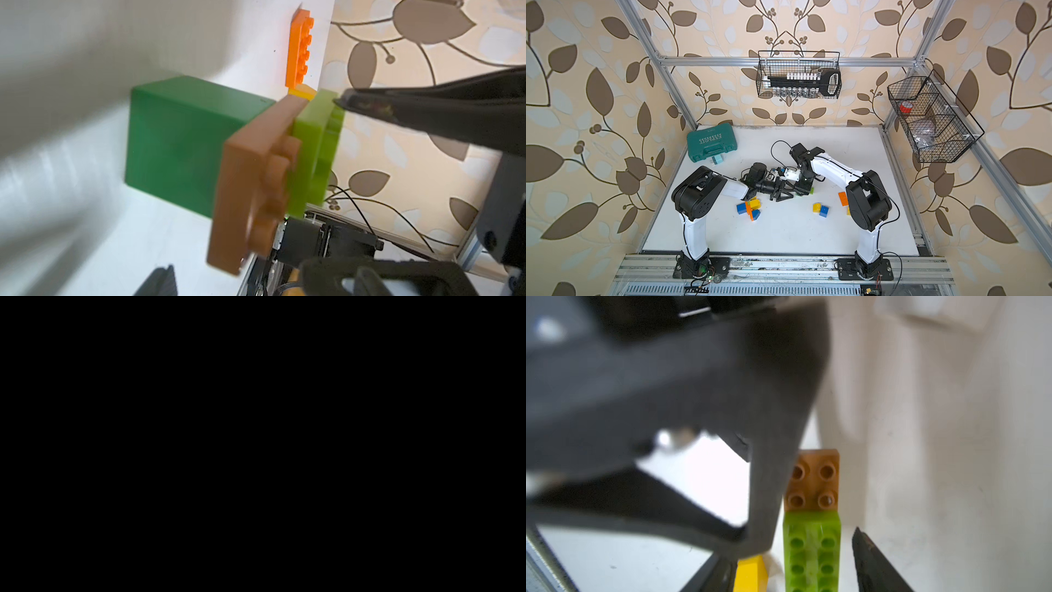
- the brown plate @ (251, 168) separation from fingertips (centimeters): 4.6
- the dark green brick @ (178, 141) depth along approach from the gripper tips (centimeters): 1.7
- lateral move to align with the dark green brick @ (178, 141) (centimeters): left 2.6
